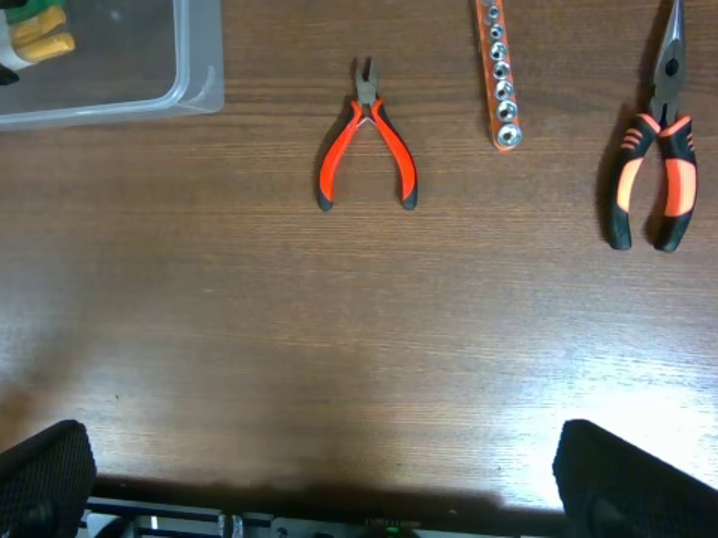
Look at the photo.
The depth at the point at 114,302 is 407 mm.
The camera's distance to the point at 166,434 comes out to 423 mm.
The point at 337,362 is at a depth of 399 mm.
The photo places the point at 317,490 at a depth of 419 mm.
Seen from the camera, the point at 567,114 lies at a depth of 356 mm.
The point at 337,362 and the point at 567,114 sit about 253 mm from each other.
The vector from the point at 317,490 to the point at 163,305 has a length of 209 mm.
